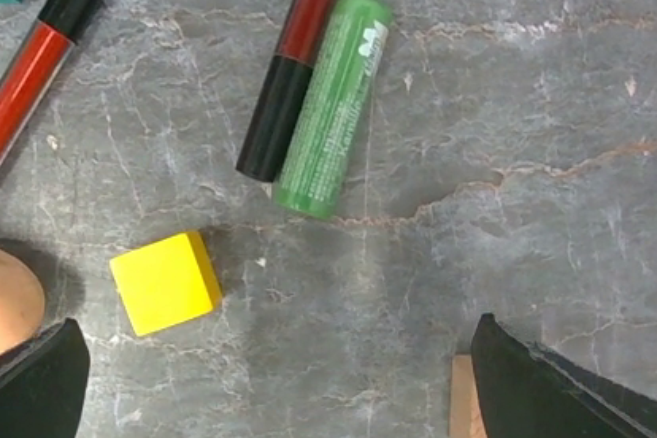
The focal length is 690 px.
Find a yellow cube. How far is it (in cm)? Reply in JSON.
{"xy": [164, 283], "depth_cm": 20.5}
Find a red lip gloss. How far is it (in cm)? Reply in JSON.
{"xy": [37, 59], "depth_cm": 21.4}
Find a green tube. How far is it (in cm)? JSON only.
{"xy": [334, 107], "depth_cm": 20.6}
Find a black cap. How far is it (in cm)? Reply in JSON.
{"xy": [278, 115], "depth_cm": 21.4}
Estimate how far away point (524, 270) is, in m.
0.228
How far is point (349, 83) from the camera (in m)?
0.206
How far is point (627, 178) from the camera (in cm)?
22.5
